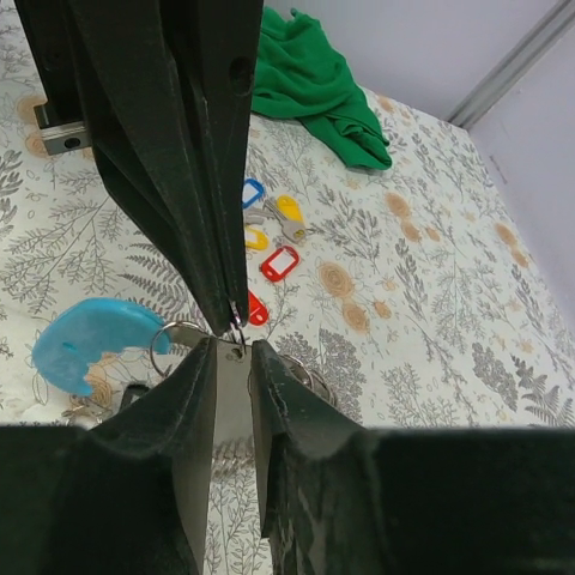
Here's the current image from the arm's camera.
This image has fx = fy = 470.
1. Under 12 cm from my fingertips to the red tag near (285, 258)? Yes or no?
No.
